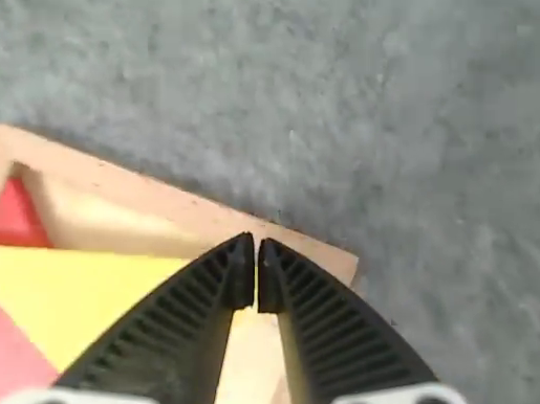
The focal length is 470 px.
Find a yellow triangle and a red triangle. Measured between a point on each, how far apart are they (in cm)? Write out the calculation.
Yellow triangle: at (64, 295), depth ≈ 14.1 cm
Red triangle: at (15, 224), depth ≈ 14.7 cm
Difference across the image ≈ 2.7 cm
Depth difference = 14.7 - 14.1 = 0.6 cm
Straight-line distance = √(difference across the image² + depth difference²) = √(2.7² + 0.6²) = 2.8 cm
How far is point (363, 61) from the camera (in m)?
0.163
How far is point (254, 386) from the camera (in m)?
0.155
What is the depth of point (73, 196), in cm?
14.9
